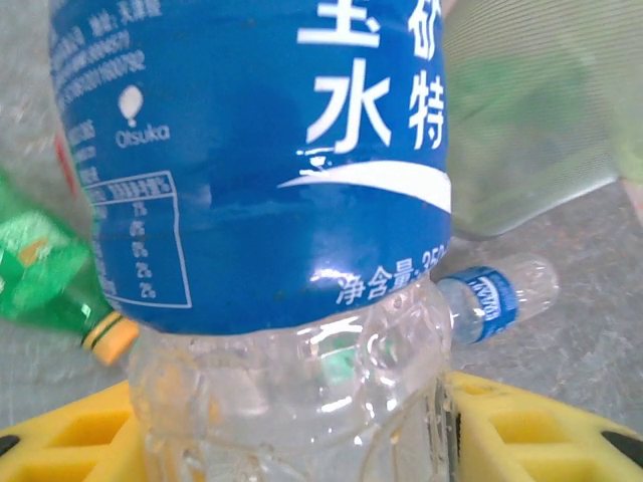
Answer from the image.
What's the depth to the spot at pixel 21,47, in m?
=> About 0.333 metres
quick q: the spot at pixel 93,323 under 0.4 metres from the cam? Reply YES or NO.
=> YES
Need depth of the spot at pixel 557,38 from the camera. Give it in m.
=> About 0.252 metres
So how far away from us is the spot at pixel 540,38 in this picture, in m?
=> About 0.262 metres
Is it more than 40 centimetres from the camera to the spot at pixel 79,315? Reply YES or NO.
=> NO
